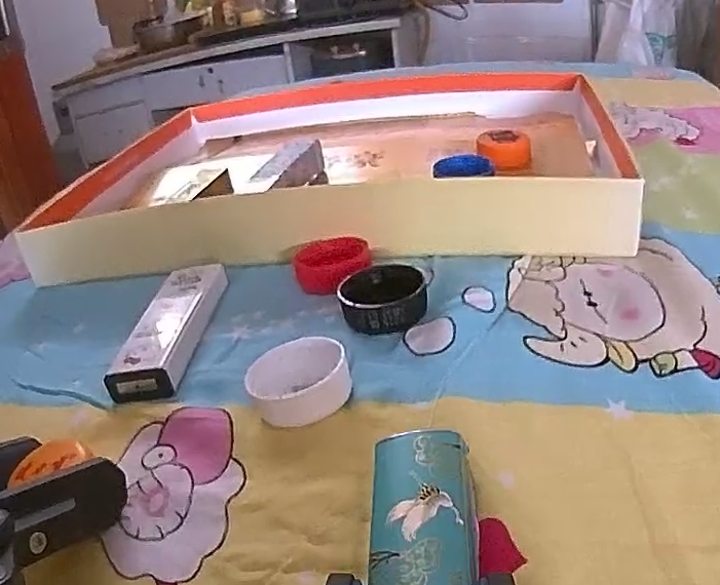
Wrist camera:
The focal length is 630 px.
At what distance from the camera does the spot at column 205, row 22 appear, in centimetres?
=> 209.4
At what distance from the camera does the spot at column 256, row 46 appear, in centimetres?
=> 180.1
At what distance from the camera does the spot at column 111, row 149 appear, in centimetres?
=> 210.5
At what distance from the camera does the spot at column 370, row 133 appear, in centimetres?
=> 42.4
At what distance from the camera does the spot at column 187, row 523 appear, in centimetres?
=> 15.1
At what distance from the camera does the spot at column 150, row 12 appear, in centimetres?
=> 232.0
